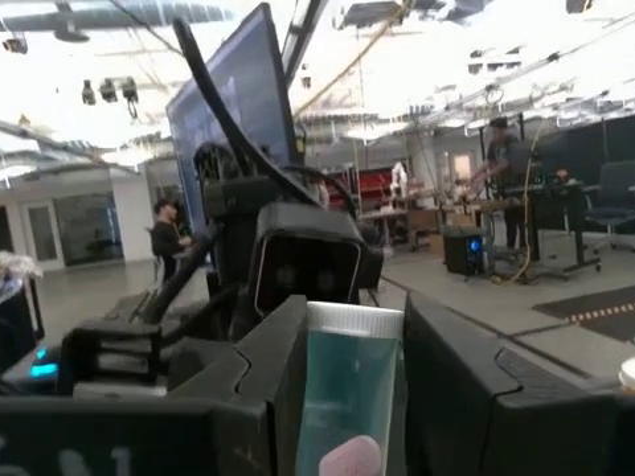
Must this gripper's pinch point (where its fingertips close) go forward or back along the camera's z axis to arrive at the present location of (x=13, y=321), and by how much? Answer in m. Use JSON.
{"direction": "forward", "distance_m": 1.387}

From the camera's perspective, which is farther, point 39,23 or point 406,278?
point 406,278

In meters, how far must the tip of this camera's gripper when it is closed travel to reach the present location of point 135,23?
3.70

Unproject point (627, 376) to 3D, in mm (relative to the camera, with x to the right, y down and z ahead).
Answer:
(178, 79, 245)

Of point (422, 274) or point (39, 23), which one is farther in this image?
point (422, 274)

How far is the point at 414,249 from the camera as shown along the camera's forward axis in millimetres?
6224

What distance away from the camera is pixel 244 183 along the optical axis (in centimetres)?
24.2

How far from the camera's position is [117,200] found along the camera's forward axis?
4777 mm

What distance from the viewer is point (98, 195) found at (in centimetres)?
472.4

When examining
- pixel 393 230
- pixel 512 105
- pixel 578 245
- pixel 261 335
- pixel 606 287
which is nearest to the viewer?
pixel 261 335

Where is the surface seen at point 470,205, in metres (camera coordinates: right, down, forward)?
(1.832, -0.388, 5.168)

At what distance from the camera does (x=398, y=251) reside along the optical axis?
6.34m

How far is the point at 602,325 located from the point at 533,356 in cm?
67.0

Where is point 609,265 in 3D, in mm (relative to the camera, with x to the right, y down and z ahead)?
(2964, 276, 4360)

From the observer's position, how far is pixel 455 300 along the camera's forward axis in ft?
12.97

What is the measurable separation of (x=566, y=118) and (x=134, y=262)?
17.542ft

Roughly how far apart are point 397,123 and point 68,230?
4111 millimetres

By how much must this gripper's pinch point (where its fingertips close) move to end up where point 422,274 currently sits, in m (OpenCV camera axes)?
(1.230, 0.411, 4.967)

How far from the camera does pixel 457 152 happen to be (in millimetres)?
5520

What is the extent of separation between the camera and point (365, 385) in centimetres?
9.9

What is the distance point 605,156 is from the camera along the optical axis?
4.93 m

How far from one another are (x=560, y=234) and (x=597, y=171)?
926 millimetres

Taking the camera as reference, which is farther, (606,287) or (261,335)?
(606,287)

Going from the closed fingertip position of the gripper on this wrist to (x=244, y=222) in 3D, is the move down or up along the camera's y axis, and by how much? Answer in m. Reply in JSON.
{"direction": "up", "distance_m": 0.028}

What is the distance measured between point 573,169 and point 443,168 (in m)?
1.51

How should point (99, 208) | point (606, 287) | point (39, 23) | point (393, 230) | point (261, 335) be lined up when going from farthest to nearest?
1. point (393, 230)
2. point (99, 208)
3. point (606, 287)
4. point (39, 23)
5. point (261, 335)

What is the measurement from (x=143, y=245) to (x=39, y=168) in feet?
4.41
